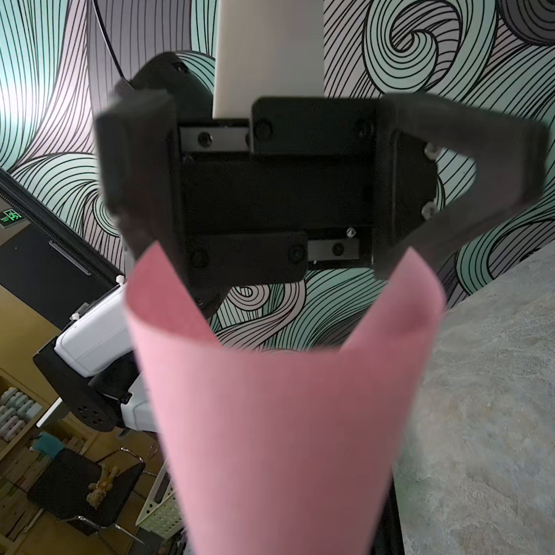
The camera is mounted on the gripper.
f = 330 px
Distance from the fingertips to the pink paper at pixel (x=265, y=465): 5.5 cm.
